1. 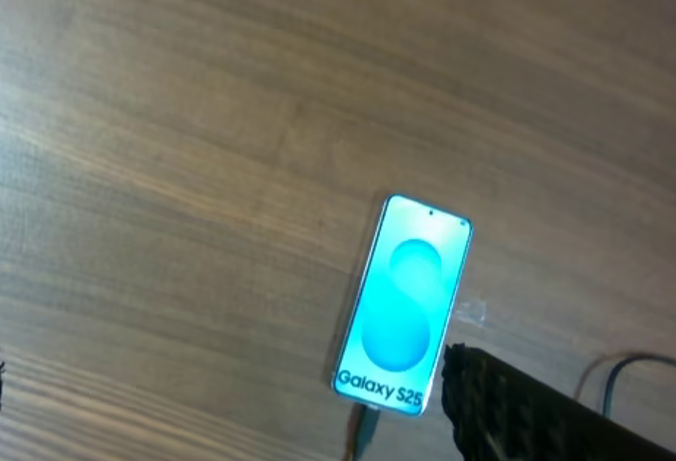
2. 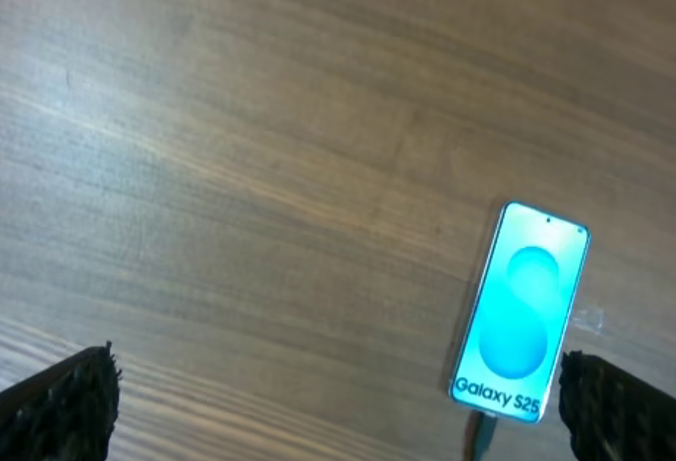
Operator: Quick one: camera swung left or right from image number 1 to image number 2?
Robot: left
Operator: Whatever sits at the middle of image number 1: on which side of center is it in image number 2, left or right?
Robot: right
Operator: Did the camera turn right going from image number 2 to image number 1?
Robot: yes
